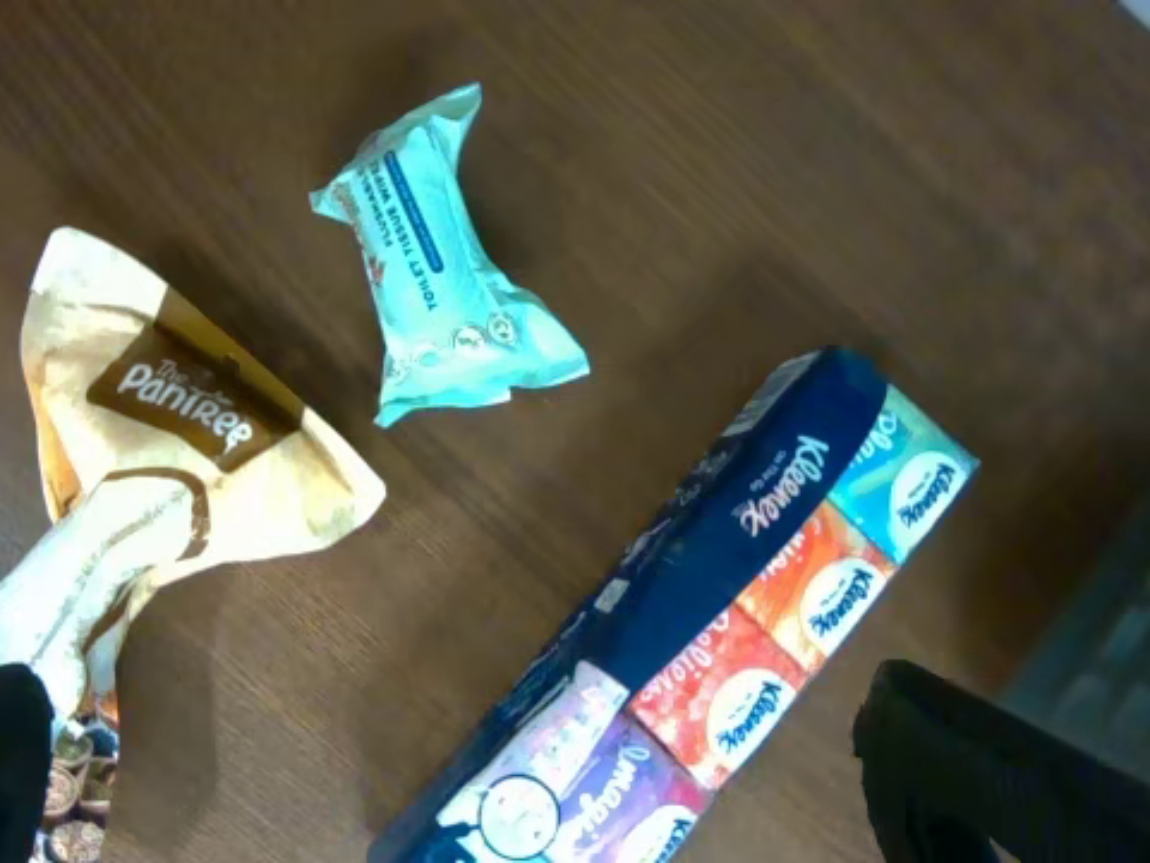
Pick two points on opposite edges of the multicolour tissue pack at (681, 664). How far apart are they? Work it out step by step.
True size: about 7.8 cm
Opposite edges: (596, 592), (766, 736)
Size in pixels = sqrt((766 - 596)^2 + (736 - 592)^2) = 223 px
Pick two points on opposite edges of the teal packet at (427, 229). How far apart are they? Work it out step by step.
True size: about 11.0 cm
Opposite edges: (393, 125), (486, 404)
Size in pixels = sqrt((486 - 393)^2 + (404 - 125)^2) = 294 px
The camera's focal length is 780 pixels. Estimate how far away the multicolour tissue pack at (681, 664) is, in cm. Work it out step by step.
Distance from the camera = focal length * true size / size in pixels = 780 * 7.8 / 223 = 27.3 cm
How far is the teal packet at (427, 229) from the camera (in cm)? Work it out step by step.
Distance from the camera = focal length * true size / size in pixels = 780 * 11.0 / 294 = 29.2 cm
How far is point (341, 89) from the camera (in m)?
0.335
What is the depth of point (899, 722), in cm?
8.5
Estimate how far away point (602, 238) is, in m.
0.346
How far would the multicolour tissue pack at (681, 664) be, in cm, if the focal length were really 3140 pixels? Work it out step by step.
Distance from the camera = focal length * true size / size in pixels = 3140 * 7.8 / 223 = 109.8 cm
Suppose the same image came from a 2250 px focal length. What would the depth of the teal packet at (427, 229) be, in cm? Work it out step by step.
Distance from the camera = focal length * true size / size in pixels = 2250 * 11.0 / 294 = 84.2 cm
